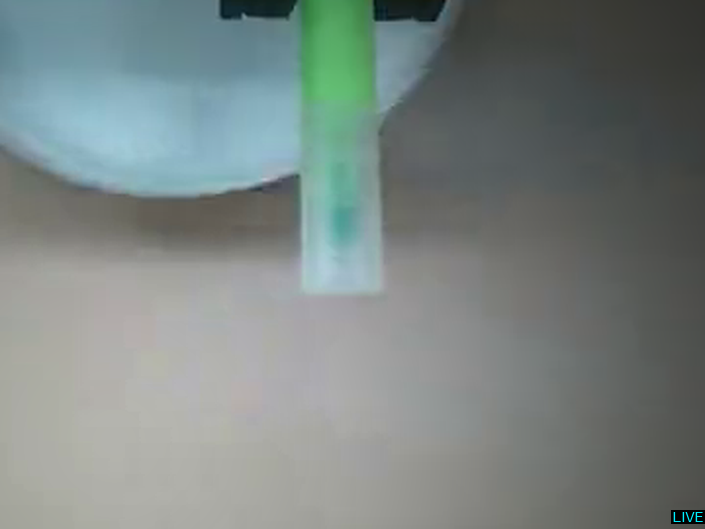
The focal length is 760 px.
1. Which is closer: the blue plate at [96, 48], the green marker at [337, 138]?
green marker
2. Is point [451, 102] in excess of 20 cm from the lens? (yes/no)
Yes.
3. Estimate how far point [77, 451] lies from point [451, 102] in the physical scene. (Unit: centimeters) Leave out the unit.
17.8
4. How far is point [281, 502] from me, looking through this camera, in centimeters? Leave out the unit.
26.2
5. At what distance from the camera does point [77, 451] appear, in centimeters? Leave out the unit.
25.7
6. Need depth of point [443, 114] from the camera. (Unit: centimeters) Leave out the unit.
27.0
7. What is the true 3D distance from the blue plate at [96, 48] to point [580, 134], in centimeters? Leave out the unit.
17.3
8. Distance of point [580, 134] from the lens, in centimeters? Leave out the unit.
27.4
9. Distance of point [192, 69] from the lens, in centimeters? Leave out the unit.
25.5
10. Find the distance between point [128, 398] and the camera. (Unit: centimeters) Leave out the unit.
25.8
